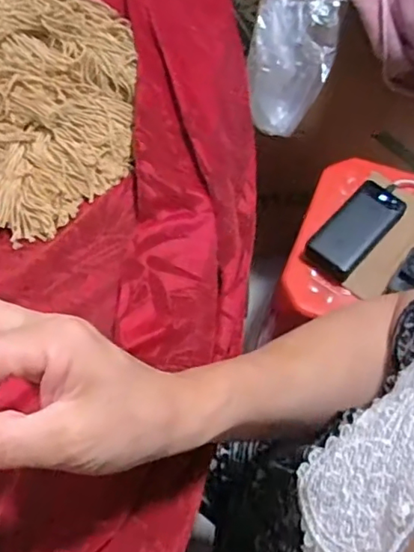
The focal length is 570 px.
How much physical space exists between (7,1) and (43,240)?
0.775 ft

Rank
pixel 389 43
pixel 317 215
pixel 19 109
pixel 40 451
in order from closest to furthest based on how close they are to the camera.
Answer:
pixel 40 451, pixel 19 109, pixel 389 43, pixel 317 215

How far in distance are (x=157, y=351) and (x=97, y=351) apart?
13.2 centimetres

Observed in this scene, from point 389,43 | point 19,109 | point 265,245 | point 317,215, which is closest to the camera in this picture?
point 19,109

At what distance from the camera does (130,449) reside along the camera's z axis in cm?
27.4

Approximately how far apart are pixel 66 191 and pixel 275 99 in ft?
1.343

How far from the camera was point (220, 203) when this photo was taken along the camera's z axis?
46.2 centimetres

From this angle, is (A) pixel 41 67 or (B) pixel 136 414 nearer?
(B) pixel 136 414

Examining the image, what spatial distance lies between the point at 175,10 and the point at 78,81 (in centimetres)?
13.1

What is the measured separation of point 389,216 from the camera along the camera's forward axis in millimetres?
821

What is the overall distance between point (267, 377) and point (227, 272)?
5.10 inches

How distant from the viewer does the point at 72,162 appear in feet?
1.526

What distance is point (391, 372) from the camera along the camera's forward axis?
1.191 feet

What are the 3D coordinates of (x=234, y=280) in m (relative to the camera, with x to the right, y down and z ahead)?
(0.022, 0.003, 0.452)

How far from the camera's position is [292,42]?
75.6cm

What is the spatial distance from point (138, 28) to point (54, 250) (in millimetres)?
237

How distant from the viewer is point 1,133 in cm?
46.8

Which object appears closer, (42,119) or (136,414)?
(136,414)

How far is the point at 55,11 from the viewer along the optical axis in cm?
48.3

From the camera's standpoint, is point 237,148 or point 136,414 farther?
point 237,148

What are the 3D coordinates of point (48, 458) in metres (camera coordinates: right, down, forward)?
(-0.069, 0.078, 0.258)

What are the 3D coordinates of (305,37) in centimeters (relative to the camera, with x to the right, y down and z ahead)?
(13.8, -33.5, 76.4)

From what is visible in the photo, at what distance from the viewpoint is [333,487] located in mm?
302
